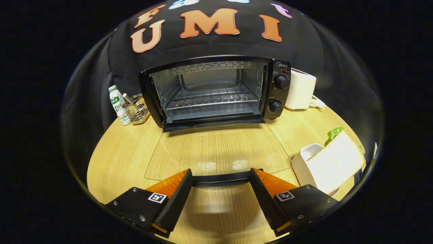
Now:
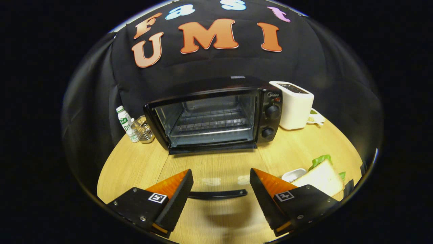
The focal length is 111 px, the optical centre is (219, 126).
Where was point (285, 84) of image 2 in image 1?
hidden
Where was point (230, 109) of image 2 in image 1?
[232, 88]
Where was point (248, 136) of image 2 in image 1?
[255, 110]
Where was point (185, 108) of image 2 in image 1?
[183, 86]
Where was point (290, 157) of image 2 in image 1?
[299, 135]
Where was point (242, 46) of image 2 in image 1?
[243, 33]
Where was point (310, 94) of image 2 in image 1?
[312, 76]
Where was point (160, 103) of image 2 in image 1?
[158, 68]
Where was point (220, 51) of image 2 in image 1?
[220, 36]
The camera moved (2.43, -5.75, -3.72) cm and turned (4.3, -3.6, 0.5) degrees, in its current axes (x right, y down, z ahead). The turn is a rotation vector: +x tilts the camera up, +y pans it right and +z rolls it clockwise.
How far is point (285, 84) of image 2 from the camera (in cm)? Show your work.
In image 1: hidden, so can't triangulate
Estimated depth ≈ 38.2 cm
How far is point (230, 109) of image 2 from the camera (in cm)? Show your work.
In image 1: (232, 88)
Lens distortion: too large to triangulate
Estimated depth ≈ 43.9 cm
